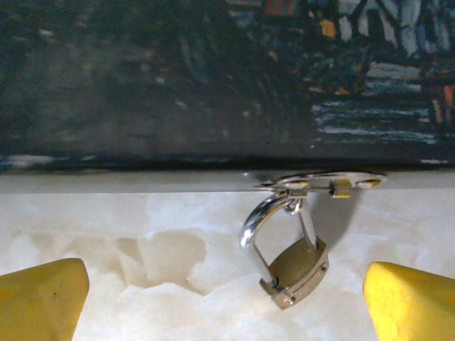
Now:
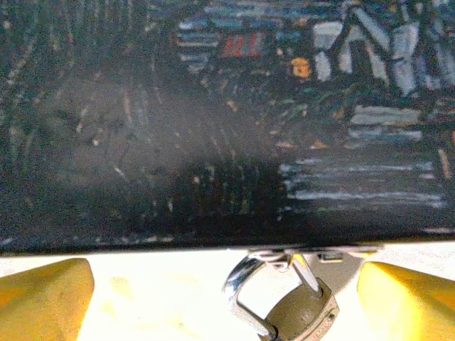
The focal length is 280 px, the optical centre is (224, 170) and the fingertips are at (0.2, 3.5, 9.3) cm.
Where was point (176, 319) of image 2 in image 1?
[182, 276]
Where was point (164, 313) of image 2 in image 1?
[170, 271]
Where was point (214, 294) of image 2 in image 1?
[219, 250]
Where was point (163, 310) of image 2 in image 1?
[169, 267]
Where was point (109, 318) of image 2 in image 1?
[116, 276]
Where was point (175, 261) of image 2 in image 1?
[183, 221]
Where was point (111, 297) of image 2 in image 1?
[118, 255]
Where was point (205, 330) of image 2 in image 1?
[210, 285]
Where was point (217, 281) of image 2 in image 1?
[222, 238]
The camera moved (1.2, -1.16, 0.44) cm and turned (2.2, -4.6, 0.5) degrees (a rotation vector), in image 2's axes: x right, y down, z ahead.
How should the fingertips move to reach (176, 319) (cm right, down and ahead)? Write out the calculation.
Same point in image 1: (182, 276)
Lens distortion: small
Corrected for the turn = (182, 276) rotated by (-2.2, 4.6, -0.5) degrees = (205, 288)
Parallax in y = 288 - 319 = -31 px
Pixels from centre = 288 - 170 = 118 px
Depth = (focal length * move down - pixels from centre * move ahead) / parallax = (280 * (-1.16) - 118 * 0.44) / (-31) = (-324.8 - 51.92) / (-31) = -376.72 / (-31) = 12.2 cm
Right of the camera = (x - centre x) * depth / focal length = (176 - 224) * 12.2 / 280 = -2.1 cm
Down from the camera = (y - centre y) * depth / focal length = (319 - 170) * 12.2 / 280 = 6.5 cm
From the fingertips = (right, down, depth) - fingertips = (-2.1, 6.5, 12.2) - (0.2, 3.5, 9.3) = (-2.3, 3.0, 2.9) cm
Would closing now pinch that exact spot? no
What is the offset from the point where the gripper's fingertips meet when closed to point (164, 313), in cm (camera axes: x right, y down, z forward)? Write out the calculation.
Same point in image 1: (170, 271)
Lens distortion: small
Corrected for the turn = (170, 271) rotated by (-2.2, 4.6, -0.5) degrees = (193, 282)
Parallax in y = 282 - 313 = -31 px
Pixels from centre = 282 - 170 = 112 px
Depth = (focal length * move down - pixels from centre * move ahead) / parallax = (280 * (-1.16) - 112 * 0.44) / (-31) = (-324.8 - 49.28) / (-31) = -374.08 / (-31) = 12.1 cm
Right of the camera = (x - centre x) * depth / focal length = (164 - 224) * 12.1 / 280 = -2.6 cm
Down from the camera = (y - centre y) * depth / focal length = (313 - 170) * 12.1 / 280 = 6.2 cm
From the fingertips = (right, down, depth) - fingertips = (-2.6, 6.2, 12.1) - (0.2, 3.5, 9.3) = (-2.8, 2.7, 2.8) cm
Would closing now pinch that exact spot? no
